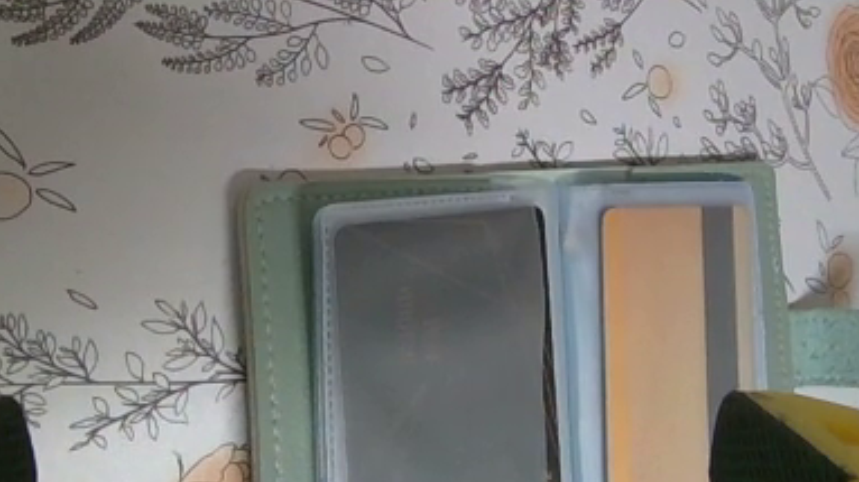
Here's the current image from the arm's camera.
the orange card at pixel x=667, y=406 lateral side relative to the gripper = right
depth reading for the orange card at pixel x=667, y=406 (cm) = 20
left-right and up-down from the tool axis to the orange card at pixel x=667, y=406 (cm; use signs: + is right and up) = 7, -8
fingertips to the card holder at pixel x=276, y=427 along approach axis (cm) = 5
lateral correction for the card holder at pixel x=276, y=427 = left
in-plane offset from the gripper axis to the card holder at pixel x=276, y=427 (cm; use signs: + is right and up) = -2, -5
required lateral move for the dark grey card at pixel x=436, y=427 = right
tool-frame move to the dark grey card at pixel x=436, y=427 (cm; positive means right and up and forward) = 1, -6, 6
